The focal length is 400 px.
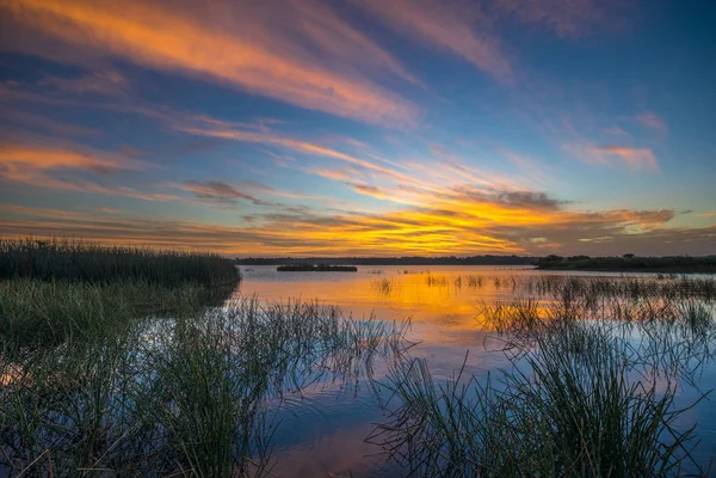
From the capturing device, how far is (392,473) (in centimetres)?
387

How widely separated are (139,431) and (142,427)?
0.17ft

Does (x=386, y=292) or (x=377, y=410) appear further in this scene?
(x=386, y=292)

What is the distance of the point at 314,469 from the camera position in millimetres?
3969

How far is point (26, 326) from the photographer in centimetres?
812

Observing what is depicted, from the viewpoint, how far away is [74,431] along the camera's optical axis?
13.5 feet

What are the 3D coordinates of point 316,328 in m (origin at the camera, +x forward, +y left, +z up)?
(10.57, 1.09, -2.36)

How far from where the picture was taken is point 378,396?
237 inches

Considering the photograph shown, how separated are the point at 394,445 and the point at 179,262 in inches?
952

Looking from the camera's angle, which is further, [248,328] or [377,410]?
[248,328]

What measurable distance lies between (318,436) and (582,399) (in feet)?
9.40

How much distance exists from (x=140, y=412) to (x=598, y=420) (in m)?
4.34

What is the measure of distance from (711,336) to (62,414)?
13380 millimetres

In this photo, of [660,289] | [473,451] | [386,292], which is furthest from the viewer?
[386,292]

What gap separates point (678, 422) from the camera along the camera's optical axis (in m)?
4.92

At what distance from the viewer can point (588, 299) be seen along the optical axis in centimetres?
1595

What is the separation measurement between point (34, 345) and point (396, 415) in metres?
7.07

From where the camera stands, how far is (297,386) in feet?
21.2

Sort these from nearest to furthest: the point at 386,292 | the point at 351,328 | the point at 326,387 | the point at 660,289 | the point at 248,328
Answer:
the point at 326,387
the point at 248,328
the point at 351,328
the point at 660,289
the point at 386,292

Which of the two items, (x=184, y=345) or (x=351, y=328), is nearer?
(x=184, y=345)

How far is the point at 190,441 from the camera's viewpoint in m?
3.38

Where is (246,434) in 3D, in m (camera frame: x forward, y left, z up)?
(4.21, 1.18, -2.06)

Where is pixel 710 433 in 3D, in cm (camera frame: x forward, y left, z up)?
(466, -412, -226)
